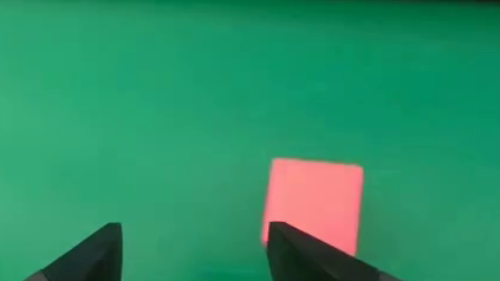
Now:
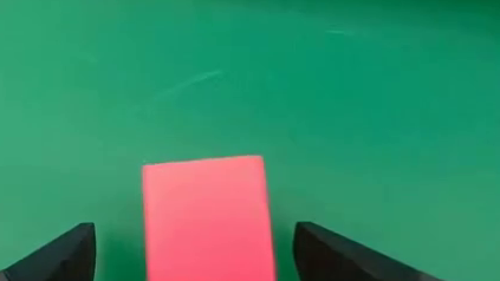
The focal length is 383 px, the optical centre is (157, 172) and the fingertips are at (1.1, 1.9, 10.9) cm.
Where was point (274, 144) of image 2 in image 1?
[371, 147]
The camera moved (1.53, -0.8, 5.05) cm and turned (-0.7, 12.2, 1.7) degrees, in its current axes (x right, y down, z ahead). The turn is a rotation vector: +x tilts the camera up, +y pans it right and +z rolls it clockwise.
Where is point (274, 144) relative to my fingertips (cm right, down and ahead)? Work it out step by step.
In image 1: (371, 147)
Lens distortion: small
Corrected for the turn = (371, 147) rotated by (0.7, -12.2, -1.7) degrees = (273, 140)
Parallax in y = 140 - 144 = -4 px, too small to triangulate
Estimated depth ≈ 12.4 cm
Right of the camera = (x - centre x) · depth / focal length = (274 - 157) · 12.4 / 383 = 3.8 cm
Down from the camera = (y - centre y) · depth / focal length = (144 - 172) · 12.4 / 383 = -0.9 cm
From the fingertips = (right, down, depth) - fingertips = (3.8, -0.9, 12.4) - (1.1, 1.9, 10.9) = (2.7, -2.8, 1.5) cm
If I closed now, would that point be between the fingertips? no
